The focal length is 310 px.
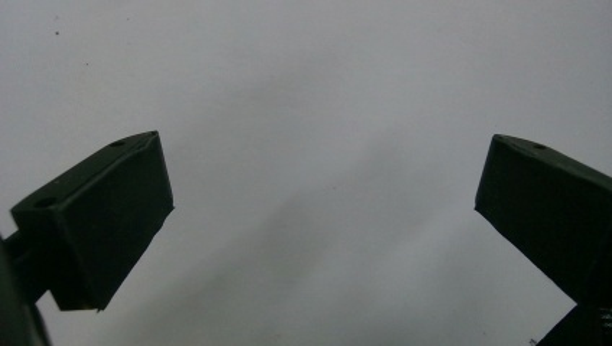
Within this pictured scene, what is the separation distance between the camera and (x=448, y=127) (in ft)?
0.54

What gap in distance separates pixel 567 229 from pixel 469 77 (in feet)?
0.45

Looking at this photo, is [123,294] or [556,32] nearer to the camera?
[123,294]

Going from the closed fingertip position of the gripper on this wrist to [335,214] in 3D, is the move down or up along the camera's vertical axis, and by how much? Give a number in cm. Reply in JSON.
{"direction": "down", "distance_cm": 2.4}

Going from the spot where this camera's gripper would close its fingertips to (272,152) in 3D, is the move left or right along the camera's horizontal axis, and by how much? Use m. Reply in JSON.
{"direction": "left", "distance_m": 0.022}

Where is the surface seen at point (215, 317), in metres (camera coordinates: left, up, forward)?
(0.037, -0.060, 0.129)

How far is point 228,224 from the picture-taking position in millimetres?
144

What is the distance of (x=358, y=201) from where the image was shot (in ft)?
0.49

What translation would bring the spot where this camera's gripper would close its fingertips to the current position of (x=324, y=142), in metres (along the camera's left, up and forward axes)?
(-0.004, 0.011, 0.053)

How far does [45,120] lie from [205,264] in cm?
11.8

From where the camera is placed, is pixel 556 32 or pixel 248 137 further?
pixel 556 32

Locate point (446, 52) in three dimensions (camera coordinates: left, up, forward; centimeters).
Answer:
(-8.3, 7.1, 18.4)

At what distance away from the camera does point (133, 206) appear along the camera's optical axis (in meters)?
0.07

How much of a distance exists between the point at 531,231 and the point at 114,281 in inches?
3.73

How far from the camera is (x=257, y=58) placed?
18.0 centimetres

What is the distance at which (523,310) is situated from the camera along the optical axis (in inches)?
5.19

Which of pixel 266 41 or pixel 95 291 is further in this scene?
pixel 266 41

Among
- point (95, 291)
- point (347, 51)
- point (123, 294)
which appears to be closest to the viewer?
point (95, 291)

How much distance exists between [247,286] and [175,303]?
31mm

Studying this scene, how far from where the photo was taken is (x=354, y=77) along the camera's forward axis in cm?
17.6

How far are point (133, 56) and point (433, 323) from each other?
20.7 cm

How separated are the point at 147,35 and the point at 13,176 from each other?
4.04 inches

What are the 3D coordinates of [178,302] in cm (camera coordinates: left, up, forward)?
(5.4, -5.4, 13.1)

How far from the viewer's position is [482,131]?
164 mm

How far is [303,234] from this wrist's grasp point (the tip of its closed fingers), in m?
0.05

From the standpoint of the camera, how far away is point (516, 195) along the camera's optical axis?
0.08 m

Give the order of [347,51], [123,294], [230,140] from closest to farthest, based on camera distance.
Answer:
[123,294] < [230,140] < [347,51]
